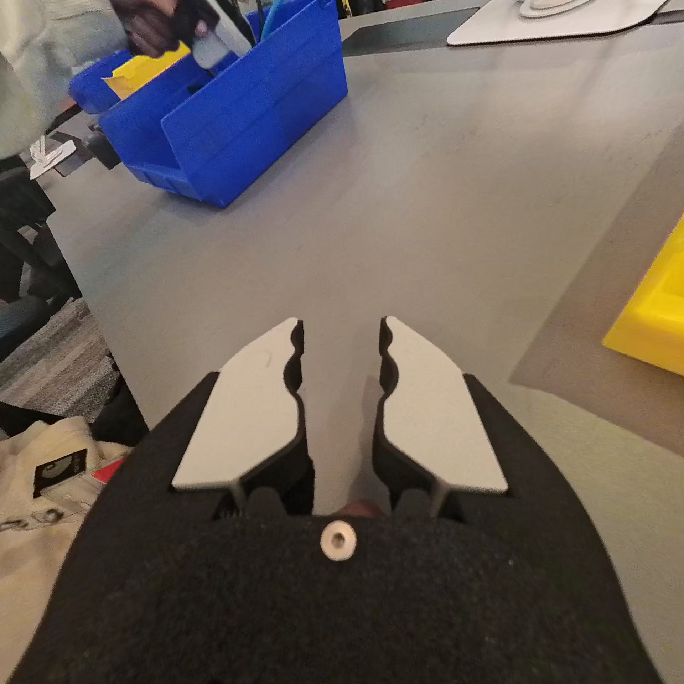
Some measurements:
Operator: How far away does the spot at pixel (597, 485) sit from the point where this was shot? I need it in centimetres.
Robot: 12.4 centimetres
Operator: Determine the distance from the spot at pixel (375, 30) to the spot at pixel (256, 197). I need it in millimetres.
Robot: 472 millimetres
